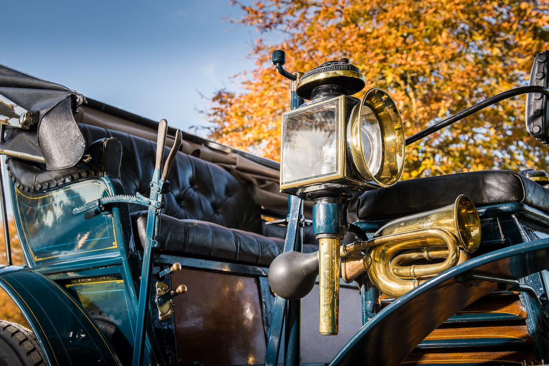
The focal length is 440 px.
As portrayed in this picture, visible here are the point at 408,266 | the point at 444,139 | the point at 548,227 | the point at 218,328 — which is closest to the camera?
the point at 408,266

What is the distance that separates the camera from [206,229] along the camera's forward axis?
184 cm

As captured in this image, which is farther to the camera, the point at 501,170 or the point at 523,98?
the point at 523,98

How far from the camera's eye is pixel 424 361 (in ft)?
3.85

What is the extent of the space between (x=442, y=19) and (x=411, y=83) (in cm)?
88

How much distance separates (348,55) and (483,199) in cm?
495

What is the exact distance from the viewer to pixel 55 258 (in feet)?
6.14

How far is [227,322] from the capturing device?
6.00ft

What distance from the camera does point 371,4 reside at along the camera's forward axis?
5.83m

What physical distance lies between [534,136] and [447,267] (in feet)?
1.56

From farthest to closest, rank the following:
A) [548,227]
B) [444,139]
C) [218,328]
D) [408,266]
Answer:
[444,139] > [218,328] > [548,227] > [408,266]

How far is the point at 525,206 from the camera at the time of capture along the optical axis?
3.60 ft

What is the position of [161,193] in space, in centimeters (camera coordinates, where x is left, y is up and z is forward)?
(36, -3, 140)

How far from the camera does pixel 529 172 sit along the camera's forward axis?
204 cm

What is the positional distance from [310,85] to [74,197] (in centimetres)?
120

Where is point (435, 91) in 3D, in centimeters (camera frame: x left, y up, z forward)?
(-213, 121, 587)

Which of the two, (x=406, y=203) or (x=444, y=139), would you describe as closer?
(x=406, y=203)

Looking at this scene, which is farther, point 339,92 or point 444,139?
point 444,139

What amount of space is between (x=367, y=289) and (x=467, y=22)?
568cm

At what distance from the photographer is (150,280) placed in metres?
1.37

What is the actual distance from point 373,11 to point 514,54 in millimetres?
1915

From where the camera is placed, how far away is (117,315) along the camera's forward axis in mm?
1640

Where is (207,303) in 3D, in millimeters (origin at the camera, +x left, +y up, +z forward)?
(270, -486, 1793)
